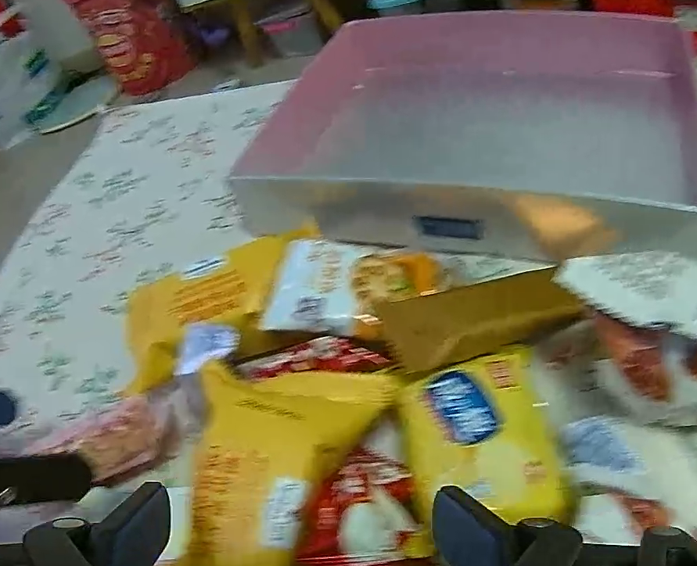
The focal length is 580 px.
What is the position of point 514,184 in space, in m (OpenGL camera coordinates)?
(0.094, 0.057, -0.319)

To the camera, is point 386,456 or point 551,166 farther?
point 551,166

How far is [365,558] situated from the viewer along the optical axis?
0.561 ft

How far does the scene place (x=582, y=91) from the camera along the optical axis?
357 millimetres

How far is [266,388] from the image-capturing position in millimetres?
213

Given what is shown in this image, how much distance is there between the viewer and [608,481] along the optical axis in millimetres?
176

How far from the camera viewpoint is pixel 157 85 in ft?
4.407

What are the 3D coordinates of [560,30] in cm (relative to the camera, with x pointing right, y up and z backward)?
(14.6, 17.6, -35.3)

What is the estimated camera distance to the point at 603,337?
0.184 meters

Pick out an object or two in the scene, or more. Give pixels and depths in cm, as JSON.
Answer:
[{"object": "tall yellow packet", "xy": [256, 493], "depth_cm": 17.9}, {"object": "red packet", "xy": [360, 514], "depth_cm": 17.8}]

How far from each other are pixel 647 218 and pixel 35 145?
1.627 meters

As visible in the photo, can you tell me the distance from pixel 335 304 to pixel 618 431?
126 mm

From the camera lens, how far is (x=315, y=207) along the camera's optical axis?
306 mm

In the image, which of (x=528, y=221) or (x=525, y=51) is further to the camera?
(x=525, y=51)

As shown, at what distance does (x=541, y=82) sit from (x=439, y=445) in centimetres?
28.6

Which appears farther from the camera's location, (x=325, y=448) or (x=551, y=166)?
(x=551, y=166)

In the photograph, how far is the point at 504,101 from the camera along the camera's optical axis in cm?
37.2

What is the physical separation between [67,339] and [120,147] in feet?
0.725
